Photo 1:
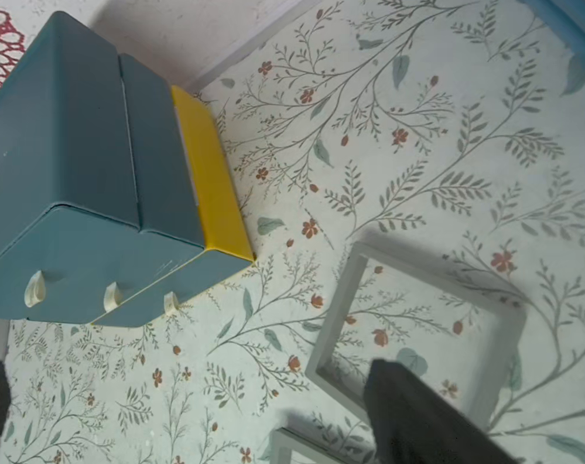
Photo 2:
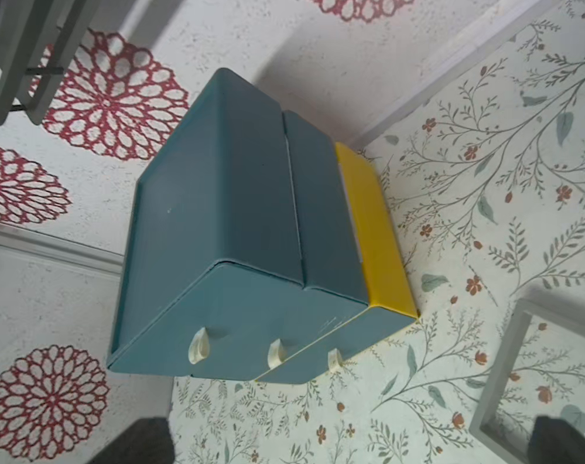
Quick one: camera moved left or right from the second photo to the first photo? right
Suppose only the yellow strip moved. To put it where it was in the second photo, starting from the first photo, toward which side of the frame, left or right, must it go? right
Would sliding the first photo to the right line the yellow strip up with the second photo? yes
